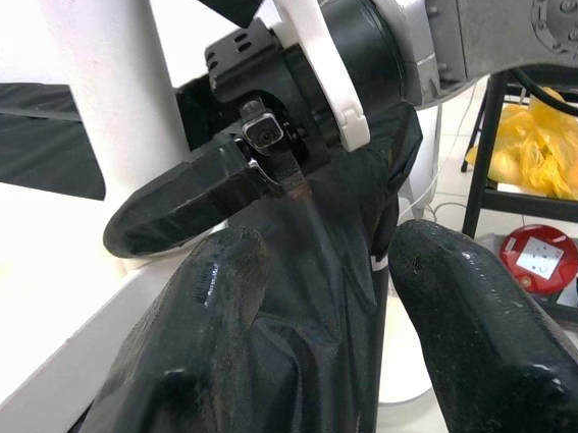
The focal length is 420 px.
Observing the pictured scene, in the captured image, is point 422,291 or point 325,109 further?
point 325,109

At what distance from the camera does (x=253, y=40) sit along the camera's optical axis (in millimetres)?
137

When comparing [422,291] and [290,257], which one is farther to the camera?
[290,257]

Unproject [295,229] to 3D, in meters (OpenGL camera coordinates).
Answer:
(0.003, -0.007, -0.215)

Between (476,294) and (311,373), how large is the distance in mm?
98

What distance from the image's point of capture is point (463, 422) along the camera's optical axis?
0.216 feet

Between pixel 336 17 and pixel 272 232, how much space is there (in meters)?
0.11

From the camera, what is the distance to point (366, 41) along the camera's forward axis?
0.14 metres

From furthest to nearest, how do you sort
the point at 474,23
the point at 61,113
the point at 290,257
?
1. the point at 61,113
2. the point at 290,257
3. the point at 474,23

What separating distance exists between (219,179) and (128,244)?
0.141ft

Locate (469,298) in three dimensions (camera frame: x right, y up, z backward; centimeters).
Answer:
(2.9, -1.3, -6.5)

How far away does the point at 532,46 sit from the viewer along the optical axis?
5.48 inches

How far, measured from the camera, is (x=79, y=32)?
131mm

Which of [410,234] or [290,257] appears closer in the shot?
[410,234]

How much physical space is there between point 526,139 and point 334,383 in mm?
838

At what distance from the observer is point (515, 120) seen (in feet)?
2.73

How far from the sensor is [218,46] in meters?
0.15

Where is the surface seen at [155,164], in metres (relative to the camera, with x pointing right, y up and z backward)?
(-0.047, 0.019, -0.146)

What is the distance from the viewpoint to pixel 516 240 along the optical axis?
0.94 meters

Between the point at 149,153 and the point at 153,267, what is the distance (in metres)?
0.04

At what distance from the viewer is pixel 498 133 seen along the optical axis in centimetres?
82.8

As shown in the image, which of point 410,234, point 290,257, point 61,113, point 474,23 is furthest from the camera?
point 61,113
